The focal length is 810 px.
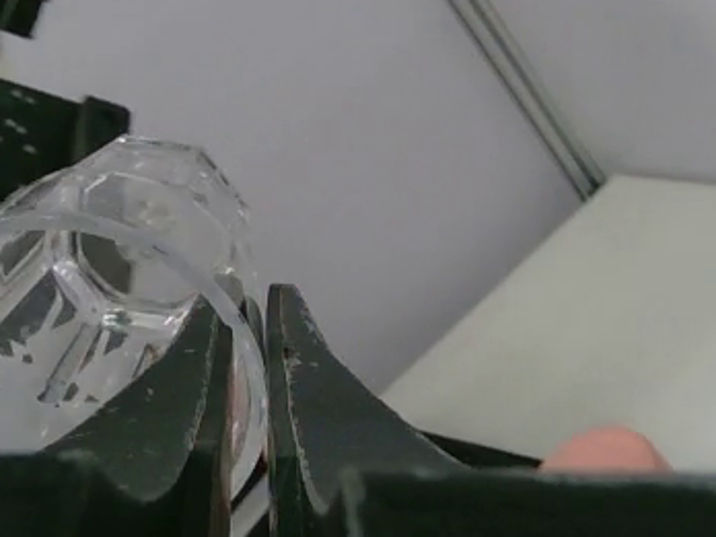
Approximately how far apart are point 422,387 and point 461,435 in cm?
10.2

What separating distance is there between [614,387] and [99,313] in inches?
23.07

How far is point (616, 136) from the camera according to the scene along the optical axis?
2.913ft

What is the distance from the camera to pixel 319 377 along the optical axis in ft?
0.331

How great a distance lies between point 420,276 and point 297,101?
249mm

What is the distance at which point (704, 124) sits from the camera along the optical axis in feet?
2.498

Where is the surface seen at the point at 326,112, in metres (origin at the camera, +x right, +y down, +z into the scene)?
(-0.035, -0.171, 0.870)

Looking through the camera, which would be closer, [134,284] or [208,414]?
[208,414]

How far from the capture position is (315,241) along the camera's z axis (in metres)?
0.891

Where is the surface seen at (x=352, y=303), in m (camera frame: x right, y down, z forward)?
(-0.007, 0.038, 0.921)

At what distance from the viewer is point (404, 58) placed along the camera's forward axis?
0.892 metres

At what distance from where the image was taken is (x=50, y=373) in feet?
0.506

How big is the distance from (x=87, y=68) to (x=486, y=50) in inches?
17.50

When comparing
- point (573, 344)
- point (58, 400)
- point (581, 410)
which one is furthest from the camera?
point (573, 344)

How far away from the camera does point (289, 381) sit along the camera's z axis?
9.9 centimetres

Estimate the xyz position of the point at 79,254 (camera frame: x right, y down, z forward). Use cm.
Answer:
(-5.6, -0.3, 15.9)

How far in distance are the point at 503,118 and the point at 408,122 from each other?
0.395ft

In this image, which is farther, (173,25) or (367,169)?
(367,169)

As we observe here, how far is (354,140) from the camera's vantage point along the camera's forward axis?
88.8cm

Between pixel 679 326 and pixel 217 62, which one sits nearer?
pixel 679 326

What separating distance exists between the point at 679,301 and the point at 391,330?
330mm

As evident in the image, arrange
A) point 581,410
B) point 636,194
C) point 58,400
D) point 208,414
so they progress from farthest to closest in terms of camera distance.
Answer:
point 636,194, point 581,410, point 58,400, point 208,414

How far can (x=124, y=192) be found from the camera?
13.7 centimetres
